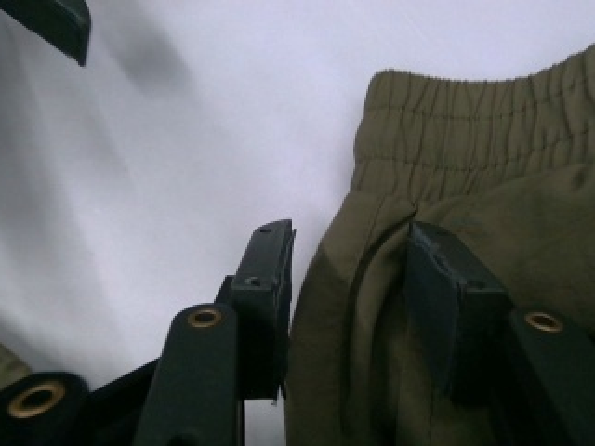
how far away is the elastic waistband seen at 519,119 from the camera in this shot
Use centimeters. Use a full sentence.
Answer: The elastic waistband seen at 519,119 appears at a camera distance of 12.0 cm.
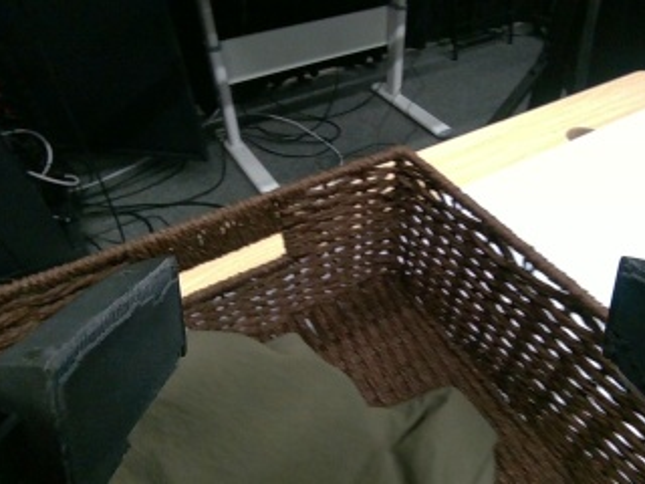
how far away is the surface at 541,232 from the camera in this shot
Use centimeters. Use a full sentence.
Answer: The surface at 541,232 appears at a camera distance of 37.7 cm.
